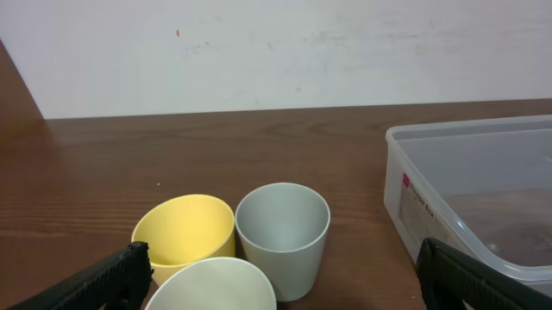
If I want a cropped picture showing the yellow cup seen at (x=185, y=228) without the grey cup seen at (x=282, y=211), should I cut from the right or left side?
right
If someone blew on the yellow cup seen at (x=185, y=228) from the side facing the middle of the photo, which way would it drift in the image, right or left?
left
